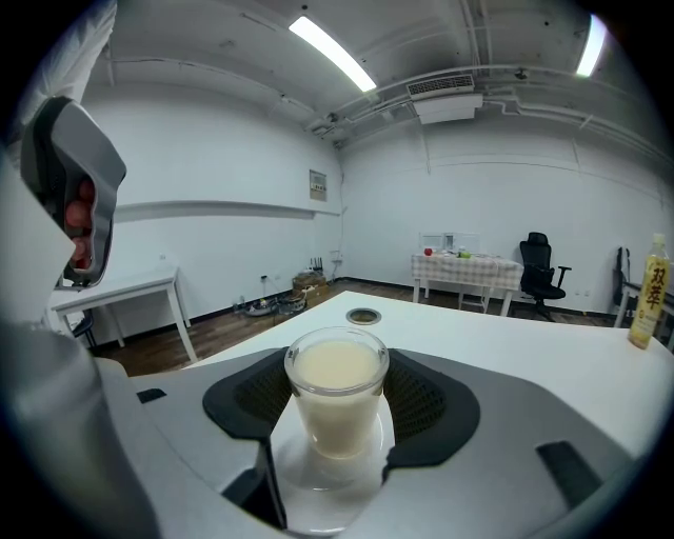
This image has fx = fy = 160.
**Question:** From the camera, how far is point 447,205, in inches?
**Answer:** 81.8 inches

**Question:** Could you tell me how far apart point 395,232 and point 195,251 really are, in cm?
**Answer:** 296.6 centimetres

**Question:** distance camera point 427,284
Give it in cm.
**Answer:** 237.9 centimetres

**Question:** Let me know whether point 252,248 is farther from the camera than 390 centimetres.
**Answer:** no

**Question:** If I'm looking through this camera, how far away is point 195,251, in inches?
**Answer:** 58.3 inches

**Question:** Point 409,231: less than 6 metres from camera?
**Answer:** yes

